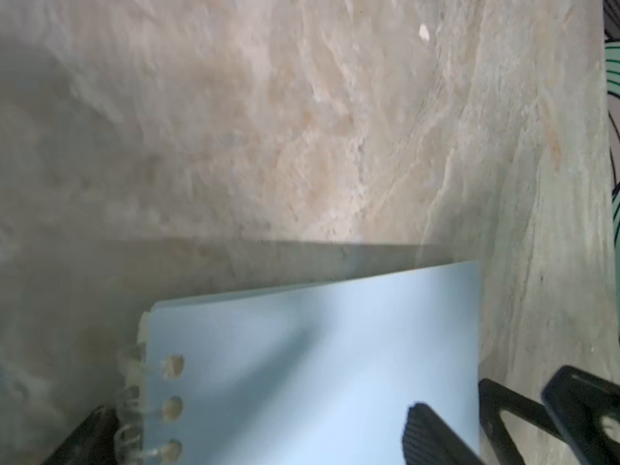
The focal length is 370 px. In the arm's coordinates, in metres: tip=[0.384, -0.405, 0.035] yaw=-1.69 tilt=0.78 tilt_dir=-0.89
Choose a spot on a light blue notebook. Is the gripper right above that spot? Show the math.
Light blue notebook: pixel (311, 364)
Where the gripper would land: (228, 393)
Gap right in the picture ≈ 0.033 m
Gap up in the picture ≈ 0.001 m
Picture right, in the arm's axes = (cos(yaw), sin(yaw)) = (cos(-1.69), sin(-1.69)) = (-0.119, -0.993)
Picture up, in the arm's axes = (-sin(yaw), cos(yaw)) = (0.993, -0.119)
Move = gap right * picture right + gap up * picture up = 0.033 * (-0.119, -0.993) + 0.001 * (0.993, -0.119) = (-0.003, -0.033) m
Target = tip + move = (0.384, -0.405) + (-0.003, -0.033) = (0.381, -0.438) m
Distance to move = sqrt((-0.003)^2 + (-0.033)^2) = 0.033 m
Lined up (within 0.02 m)? 0.033 >= 0.02, so no
